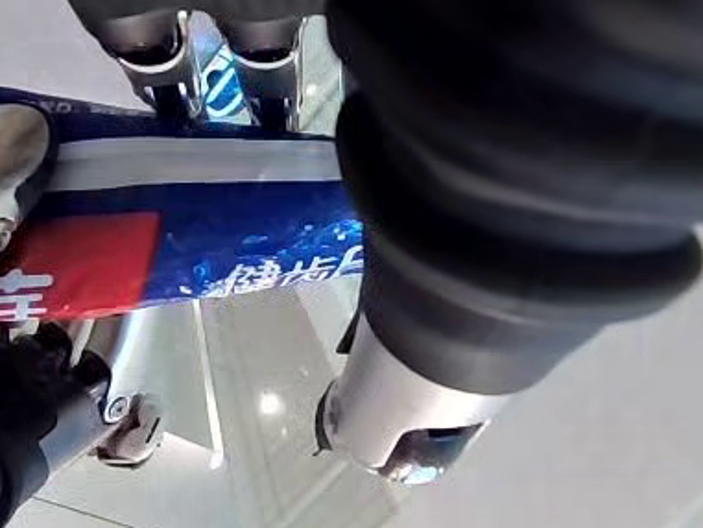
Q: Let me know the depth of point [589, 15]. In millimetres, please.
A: 42
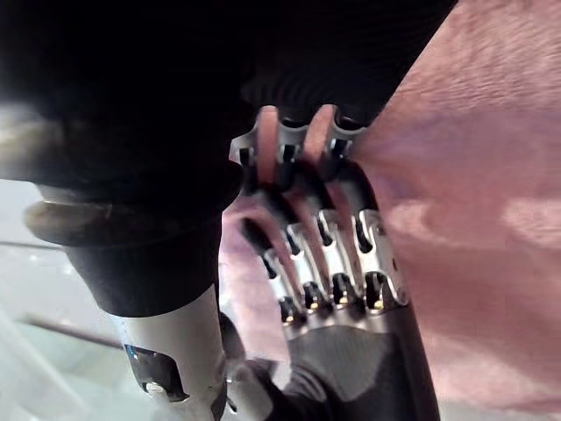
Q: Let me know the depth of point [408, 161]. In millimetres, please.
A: 152
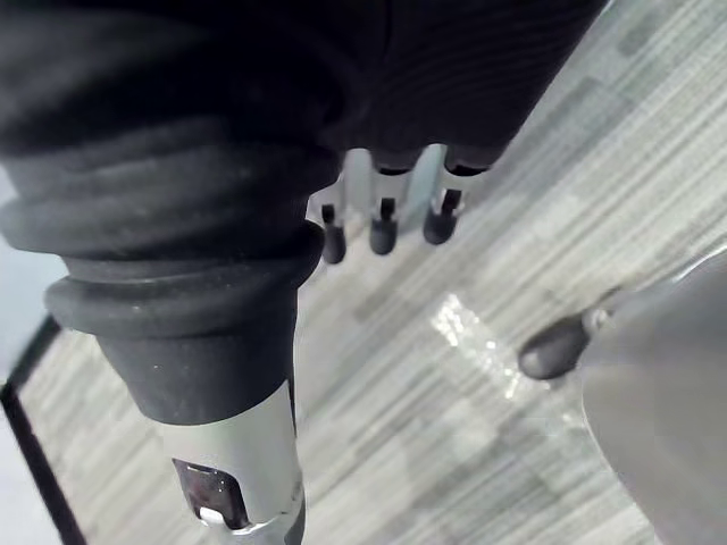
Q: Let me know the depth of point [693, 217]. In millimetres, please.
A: 439
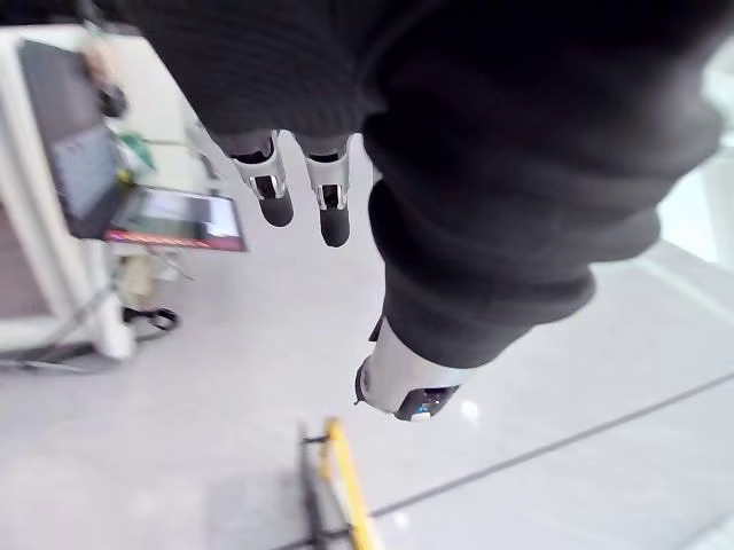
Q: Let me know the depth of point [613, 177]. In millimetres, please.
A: 65
